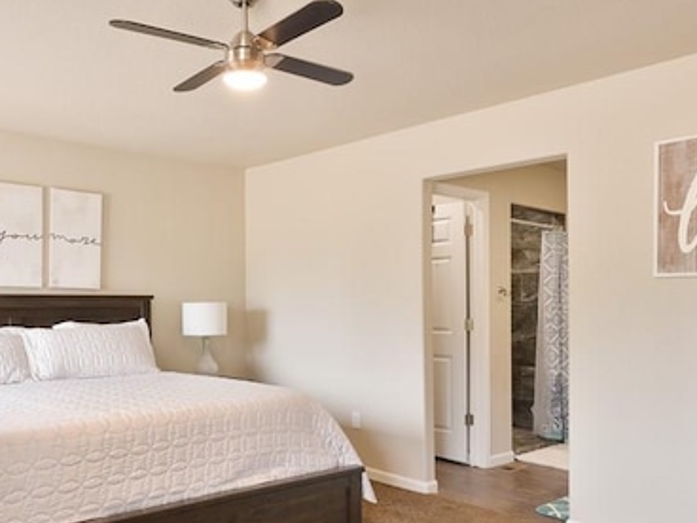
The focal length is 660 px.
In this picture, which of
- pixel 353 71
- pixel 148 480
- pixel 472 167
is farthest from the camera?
pixel 472 167

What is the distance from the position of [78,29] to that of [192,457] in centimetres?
185

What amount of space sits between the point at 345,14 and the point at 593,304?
1976 millimetres

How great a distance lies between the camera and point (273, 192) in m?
5.40

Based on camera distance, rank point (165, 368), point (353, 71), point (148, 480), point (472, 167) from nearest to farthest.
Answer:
point (148, 480), point (353, 71), point (472, 167), point (165, 368)

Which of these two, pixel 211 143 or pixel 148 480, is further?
pixel 211 143

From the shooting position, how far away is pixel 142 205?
4.88 meters

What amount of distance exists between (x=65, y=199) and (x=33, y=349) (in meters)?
1.17

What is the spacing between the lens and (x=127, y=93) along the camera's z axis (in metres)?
3.51

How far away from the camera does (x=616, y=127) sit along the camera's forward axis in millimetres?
3579

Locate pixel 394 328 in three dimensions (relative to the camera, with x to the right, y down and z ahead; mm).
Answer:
(298, 456, 4479)

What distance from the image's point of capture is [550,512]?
155 inches

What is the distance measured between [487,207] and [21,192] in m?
3.41

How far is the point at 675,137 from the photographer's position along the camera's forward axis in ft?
11.1

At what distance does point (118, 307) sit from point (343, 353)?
1.66m

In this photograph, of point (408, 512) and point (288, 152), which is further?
point (288, 152)

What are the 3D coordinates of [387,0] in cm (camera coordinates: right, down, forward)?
(13, -98, 261)

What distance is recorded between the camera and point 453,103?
3.97 meters

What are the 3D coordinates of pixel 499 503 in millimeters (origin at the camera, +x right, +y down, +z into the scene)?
(917, 1498, 4159)

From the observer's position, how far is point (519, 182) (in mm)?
5647

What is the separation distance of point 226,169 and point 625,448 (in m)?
3.58

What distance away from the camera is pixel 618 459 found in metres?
3.49

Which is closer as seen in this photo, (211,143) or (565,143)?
(565,143)
